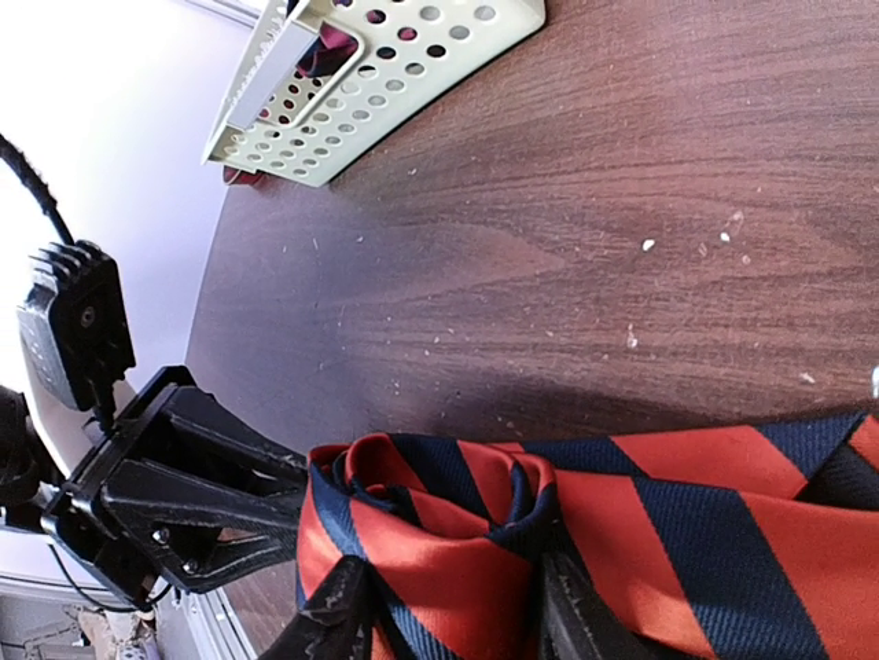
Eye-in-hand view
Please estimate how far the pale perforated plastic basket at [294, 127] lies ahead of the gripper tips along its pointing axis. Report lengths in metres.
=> Approximately 0.182 m.
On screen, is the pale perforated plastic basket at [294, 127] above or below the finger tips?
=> Above.
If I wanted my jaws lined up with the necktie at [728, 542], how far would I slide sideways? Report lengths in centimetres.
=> 5.1 cm to the right.
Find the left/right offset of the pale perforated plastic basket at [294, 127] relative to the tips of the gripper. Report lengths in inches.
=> 3.2 in to the left.
